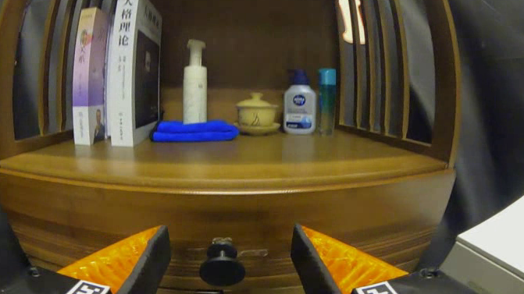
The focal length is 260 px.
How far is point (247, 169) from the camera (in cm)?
24.9
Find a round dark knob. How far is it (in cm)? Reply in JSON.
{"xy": [222, 272], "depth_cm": 15.4}
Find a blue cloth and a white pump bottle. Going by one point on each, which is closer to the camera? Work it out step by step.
Blue cloth: pixel (174, 132), depth ~ 38.4 cm
White pump bottle: pixel (195, 73), depth ~ 43.9 cm
Depths: 38.4 < 43.9
Closer: blue cloth
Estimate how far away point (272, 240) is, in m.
0.207
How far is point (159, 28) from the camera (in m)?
0.456
